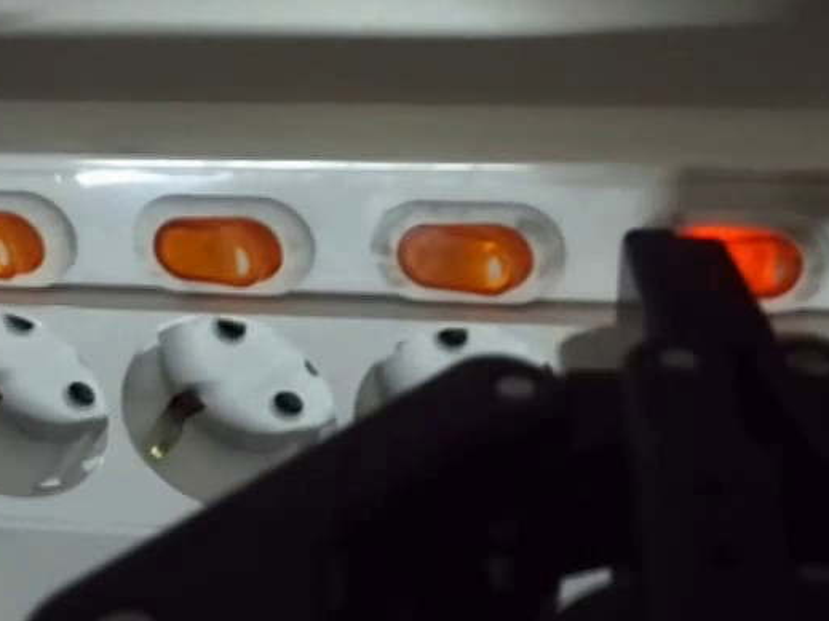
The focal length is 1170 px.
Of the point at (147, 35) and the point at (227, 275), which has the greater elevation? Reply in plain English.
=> The point at (227, 275) is higher.
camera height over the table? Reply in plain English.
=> It's 204 millimeters up.
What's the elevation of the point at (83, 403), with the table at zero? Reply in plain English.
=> It's 20 millimeters up.
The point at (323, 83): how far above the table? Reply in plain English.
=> Its height is 0 millimeters.
